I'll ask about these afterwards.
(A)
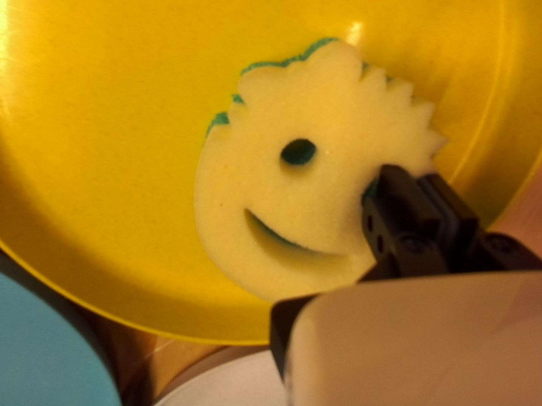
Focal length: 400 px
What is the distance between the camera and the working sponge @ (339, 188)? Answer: approximately 0.153 metres
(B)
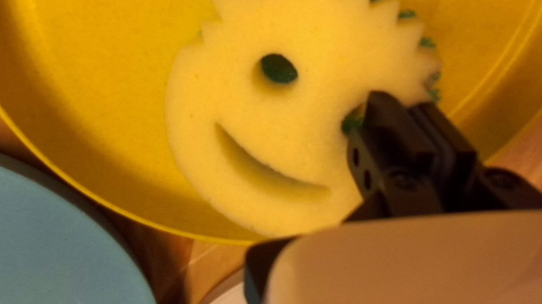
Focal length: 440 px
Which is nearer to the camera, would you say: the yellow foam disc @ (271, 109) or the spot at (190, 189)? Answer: the yellow foam disc @ (271, 109)
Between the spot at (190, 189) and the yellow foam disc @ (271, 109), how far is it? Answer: approximately 0.085 metres
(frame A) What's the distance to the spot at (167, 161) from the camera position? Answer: approximately 0.180 metres
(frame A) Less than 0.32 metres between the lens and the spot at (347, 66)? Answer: yep
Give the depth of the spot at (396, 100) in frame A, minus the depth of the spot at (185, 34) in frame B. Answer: -0.043 metres
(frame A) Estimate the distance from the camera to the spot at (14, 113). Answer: approximately 0.162 metres
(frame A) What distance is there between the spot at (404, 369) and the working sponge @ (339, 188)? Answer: approximately 0.094 metres
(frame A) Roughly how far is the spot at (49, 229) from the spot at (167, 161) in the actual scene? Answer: approximately 0.066 metres
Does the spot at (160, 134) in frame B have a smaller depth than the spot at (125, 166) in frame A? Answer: nope
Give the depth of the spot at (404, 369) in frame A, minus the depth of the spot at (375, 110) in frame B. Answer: -0.085 metres
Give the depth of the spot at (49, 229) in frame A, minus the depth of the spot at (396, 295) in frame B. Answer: 0.113 metres
